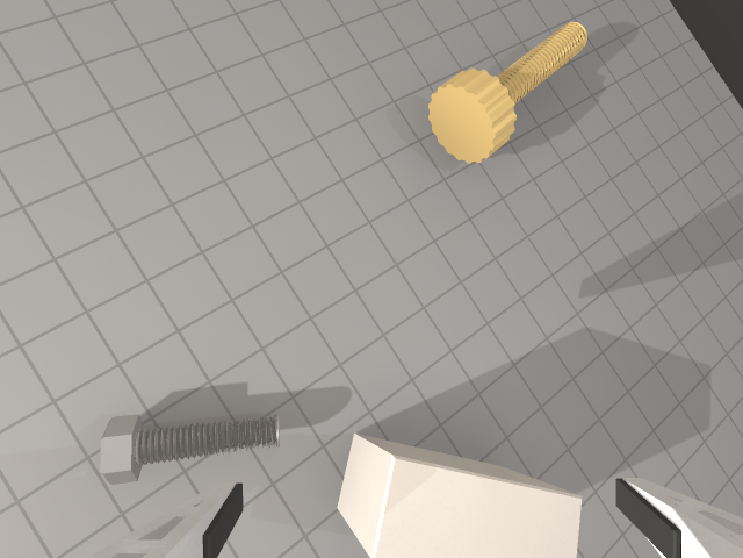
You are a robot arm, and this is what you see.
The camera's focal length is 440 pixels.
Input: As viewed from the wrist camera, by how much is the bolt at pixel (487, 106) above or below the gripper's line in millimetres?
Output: 116 up
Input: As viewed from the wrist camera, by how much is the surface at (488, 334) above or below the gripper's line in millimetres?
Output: 19 up
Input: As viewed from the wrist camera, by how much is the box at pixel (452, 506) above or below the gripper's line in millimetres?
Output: 21 down
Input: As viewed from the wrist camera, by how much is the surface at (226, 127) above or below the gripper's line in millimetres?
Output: 110 up
